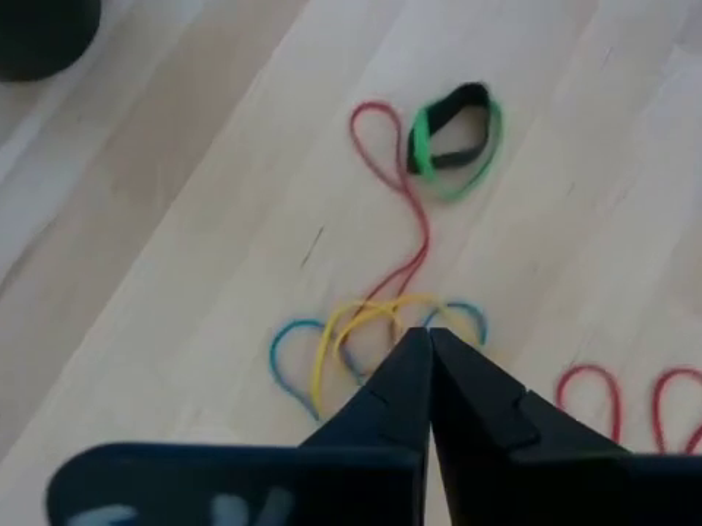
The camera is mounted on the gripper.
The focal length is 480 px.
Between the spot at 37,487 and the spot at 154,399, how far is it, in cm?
Around 6.7 cm.
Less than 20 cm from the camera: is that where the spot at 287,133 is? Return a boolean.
False
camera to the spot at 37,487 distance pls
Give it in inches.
Around 8.9 in.
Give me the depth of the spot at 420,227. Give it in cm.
Around 23.9 cm.
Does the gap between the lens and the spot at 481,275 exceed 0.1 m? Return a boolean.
True
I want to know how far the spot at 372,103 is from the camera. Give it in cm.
Around 25.0 cm.
